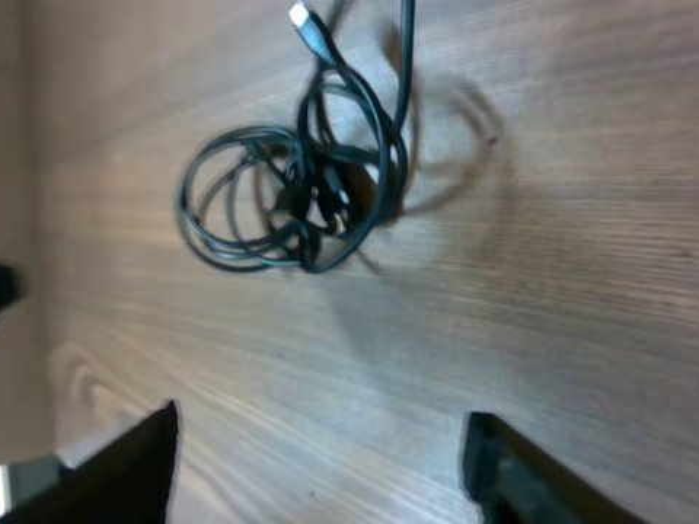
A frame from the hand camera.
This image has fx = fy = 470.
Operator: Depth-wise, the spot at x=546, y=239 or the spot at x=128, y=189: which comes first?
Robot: the spot at x=546, y=239
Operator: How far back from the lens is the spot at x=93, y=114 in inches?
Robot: 23.2 in
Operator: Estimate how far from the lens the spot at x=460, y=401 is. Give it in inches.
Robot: 11.2 in
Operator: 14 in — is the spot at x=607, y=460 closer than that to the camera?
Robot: yes
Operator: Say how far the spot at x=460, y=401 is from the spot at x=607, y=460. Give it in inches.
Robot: 3.1 in
